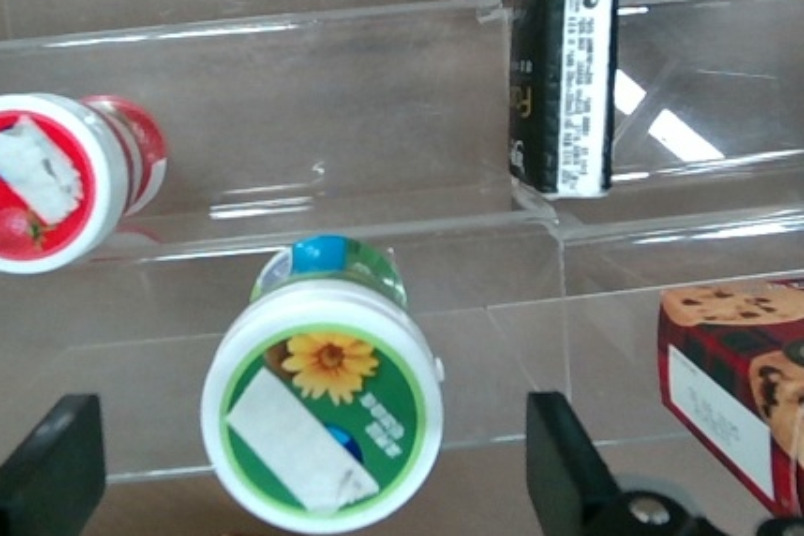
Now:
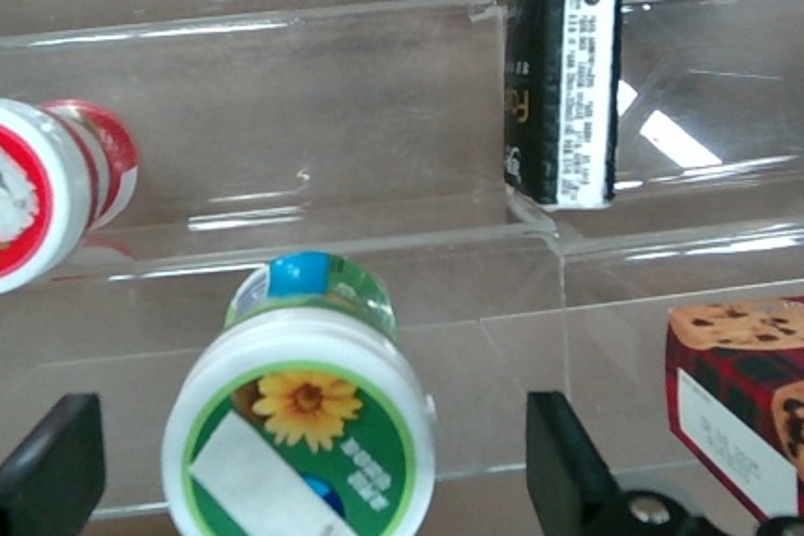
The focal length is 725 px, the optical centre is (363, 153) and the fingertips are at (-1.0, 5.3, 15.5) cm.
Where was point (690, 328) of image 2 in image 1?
[680, 307]
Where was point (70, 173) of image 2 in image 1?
[110, 161]
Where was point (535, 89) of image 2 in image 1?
[537, 86]
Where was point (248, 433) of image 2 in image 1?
[278, 388]
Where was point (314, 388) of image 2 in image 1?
[336, 348]
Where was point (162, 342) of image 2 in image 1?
[192, 317]
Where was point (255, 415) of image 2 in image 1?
[284, 371]
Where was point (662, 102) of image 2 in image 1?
[662, 99]
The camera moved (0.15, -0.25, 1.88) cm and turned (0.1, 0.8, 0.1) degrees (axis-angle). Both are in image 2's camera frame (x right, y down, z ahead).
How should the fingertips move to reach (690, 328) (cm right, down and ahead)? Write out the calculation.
Match in image 1: (680, 307)
Lens distortion: small
Without the rotation = (680, 307) rotated by (-0.1, -0.8, -0.1) degrees = (668, 307)
Shift in x = 668 - 690 = -22 px
Pixels from centre = 668 - 363 = 305 px
Depth = (focal length × move right - pixels from centre × move ahead) / shift = (725 × 0.15 - 305 × 1.88) / (-22) = (108.75 - 573.4) / (-22) = -464.65 / (-22) = 21.1 cm
Right of the camera = (x - centre x) × depth / focal length = (690 - 363) × 21.1 / 725 = 9.5 cm
Down from the camera = (y - centre y) × depth / focal length = (328 - 153) × 21.1 / 725 = 5.1 cm
Offset = (right, down, depth) - fingertips = (9.5, 5.1, 21.1) - (-1.0, 5.3, 15.5) = (10.5, -0.2, 5.6) cm
Between the fingers? no
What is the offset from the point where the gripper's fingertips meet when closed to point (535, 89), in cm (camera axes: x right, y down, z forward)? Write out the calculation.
Match in image 1: (537, 86)
Lens distortion: small
Without the rotation = (537, 86) rotated by (-0.1, -0.8, -0.1) degrees = (526, 87)
Shift in x = 526 - 535 = -9 px, too small to triangulate
Depth by eye ≈ 23.6 cm
Right of the camera = (x - centre x) × depth / focal length = (535 - 363) × 23.6 / 725 = 5.6 cm
Down from the camera = (y - centre y) × depth / focal length = (89 - 153) × 23.6 / 725 = -2.1 cm
Offset = (right, down, depth) - fingertips = (5.6, -2.1, 23.6) - (-1.0, 5.3, 15.5) = (6.6, -7.4, 8.1) cm
Between the fingers? no
